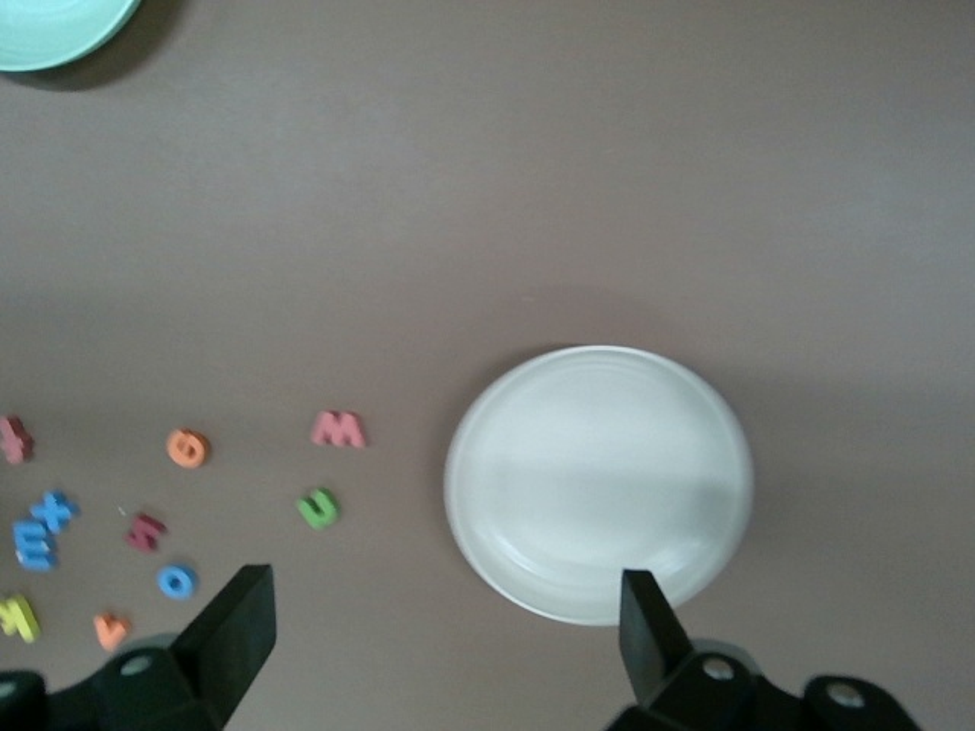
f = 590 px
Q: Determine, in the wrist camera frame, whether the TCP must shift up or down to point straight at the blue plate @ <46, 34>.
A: up
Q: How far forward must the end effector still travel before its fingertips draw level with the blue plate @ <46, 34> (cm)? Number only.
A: 24.0
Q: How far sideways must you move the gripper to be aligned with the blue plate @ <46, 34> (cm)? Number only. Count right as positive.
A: -26.8
